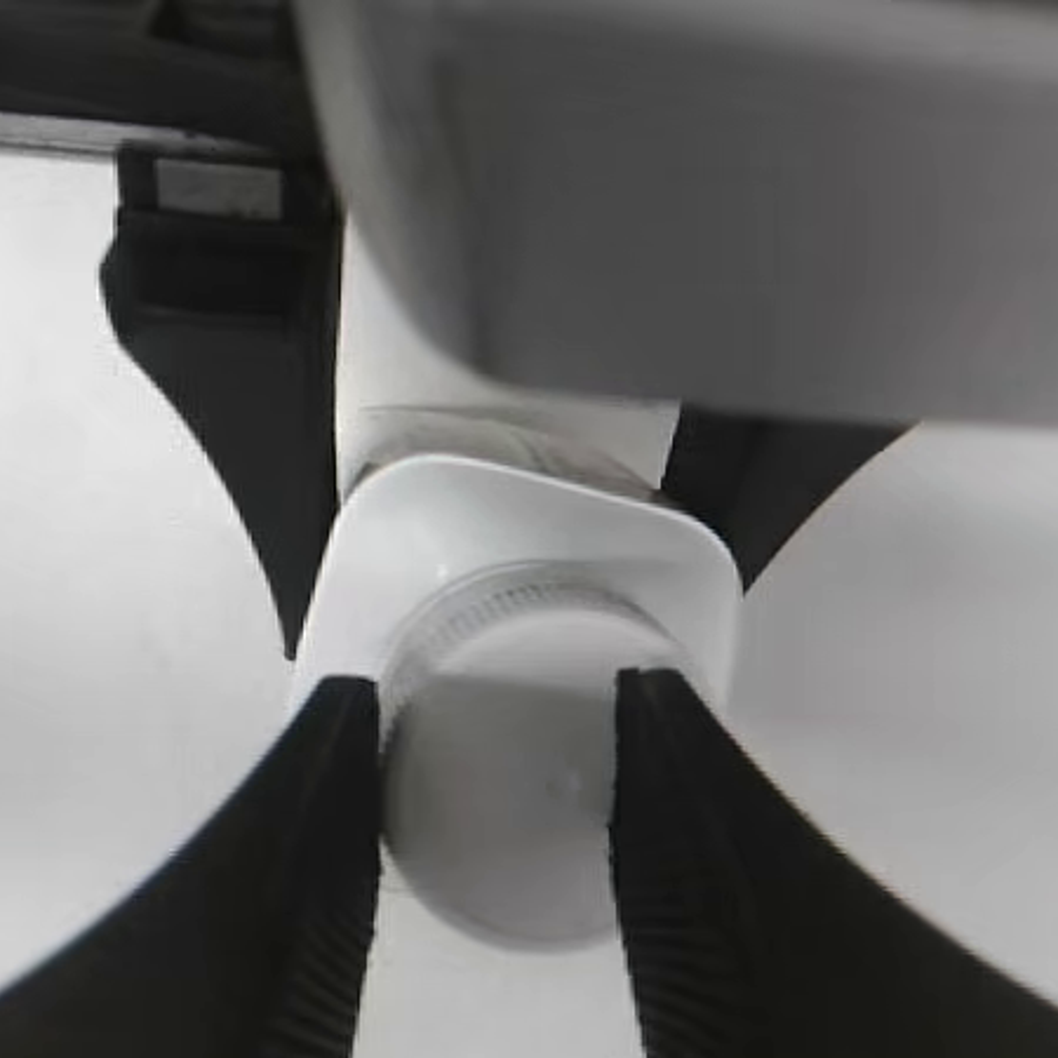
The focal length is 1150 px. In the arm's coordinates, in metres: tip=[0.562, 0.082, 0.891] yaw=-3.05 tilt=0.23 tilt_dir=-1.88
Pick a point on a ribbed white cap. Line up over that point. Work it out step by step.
Ribbed white cap: at (497, 765)
Where the gripper would land: (501, 763)
Error right in the image ≈ -0.001 m
Error up in the image ≈ 0.003 m
Image right, in the arm's axes = (cos(yaw), sin(yaw)) = (cos(-3.05), sin(-3.05)) = (-0.996, -0.091)
Image up, in the arm's axes = (-sin(yaw), cos(yaw)) = (0.091, -0.996)
Move = error right × image right + error up × image up = -0.001 × (-0.996, -0.091) + 0.003 × (0.091, -0.996) = (0.001, -0.003) m
Target = tip + move = (0.562, 0.082) + (0.001, -0.003) = (0.563, 0.079) m
Length of the move = √(0.001² + (-0.003)²) = 0.003 m
Lined up already (within 0.02 m)? 0.003 < 0.02, so yes
